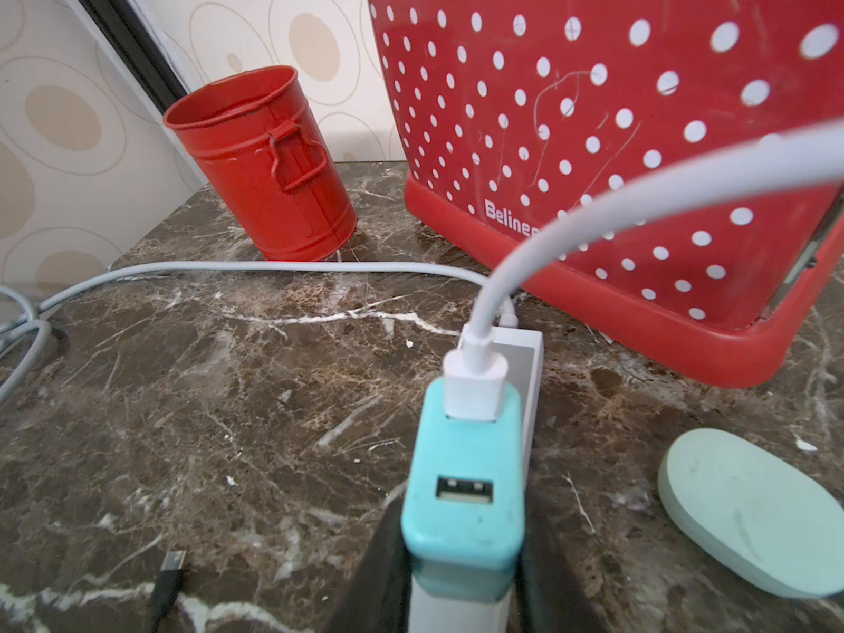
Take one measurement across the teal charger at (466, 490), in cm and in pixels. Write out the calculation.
True size ~ 2.5 cm
Opposite edges: (407, 486), (523, 495)
Apparent size = sqrt((523 - 407)**2 + (495 - 486)**2) = 116 px
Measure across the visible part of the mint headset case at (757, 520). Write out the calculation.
True size ~ 4.3 cm
Opposite edges: (727, 567), (793, 467)
Apparent size = sqrt((793 - 727)**2 + (567 - 467)**2) = 120 px
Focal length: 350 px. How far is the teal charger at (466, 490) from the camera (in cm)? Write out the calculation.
Distance from the camera = focal length * true size / apparent size = 350 * 2.5 / 116 = 7.5 cm
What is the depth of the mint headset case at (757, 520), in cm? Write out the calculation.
Distance from the camera = focal length * true size / apparent size = 350 * 4.3 / 120 = 12.5 cm
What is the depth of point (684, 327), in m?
0.16
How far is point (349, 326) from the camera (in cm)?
25.3
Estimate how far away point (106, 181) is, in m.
0.41
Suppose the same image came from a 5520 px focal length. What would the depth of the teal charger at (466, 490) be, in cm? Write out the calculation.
Distance from the camera = focal length * true size / apparent size = 5520 * 2.5 / 116 = 119.0 cm
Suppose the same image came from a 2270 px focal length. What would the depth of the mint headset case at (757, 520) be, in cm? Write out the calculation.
Distance from the camera = focal length * true size / apparent size = 2270 * 4.3 / 120 = 81.3 cm
